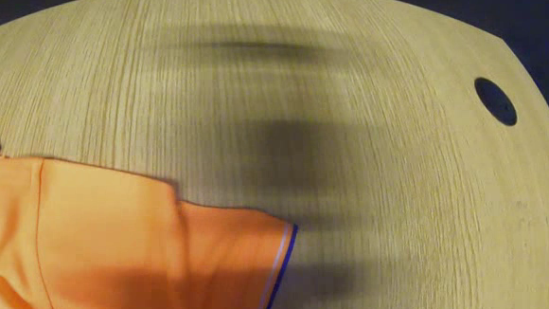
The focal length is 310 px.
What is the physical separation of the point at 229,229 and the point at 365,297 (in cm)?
8.0

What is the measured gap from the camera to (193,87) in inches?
6.79

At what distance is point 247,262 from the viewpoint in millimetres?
135

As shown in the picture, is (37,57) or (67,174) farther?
(37,57)

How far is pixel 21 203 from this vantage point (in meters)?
0.12

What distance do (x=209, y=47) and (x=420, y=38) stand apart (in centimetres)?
19.0

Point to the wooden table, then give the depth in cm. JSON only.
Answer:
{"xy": [410, 227], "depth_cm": 15.6}

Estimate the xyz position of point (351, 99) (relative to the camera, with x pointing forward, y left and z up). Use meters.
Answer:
(0.188, -0.049, 0.041)

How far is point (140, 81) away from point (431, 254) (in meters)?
0.21

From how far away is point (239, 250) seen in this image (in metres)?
0.14

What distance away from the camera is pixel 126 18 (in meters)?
0.20

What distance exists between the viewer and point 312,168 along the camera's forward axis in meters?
0.16

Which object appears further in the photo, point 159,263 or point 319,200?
point 319,200

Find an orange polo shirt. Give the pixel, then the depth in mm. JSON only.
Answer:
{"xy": [13, 284], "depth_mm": 103}

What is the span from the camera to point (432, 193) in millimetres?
168

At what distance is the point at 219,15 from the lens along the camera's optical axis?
0.681ft

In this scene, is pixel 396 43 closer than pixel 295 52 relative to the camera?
No

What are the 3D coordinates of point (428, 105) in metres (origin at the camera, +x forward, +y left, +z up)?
(0.200, -0.112, 0.045)

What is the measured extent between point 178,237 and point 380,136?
0.435ft
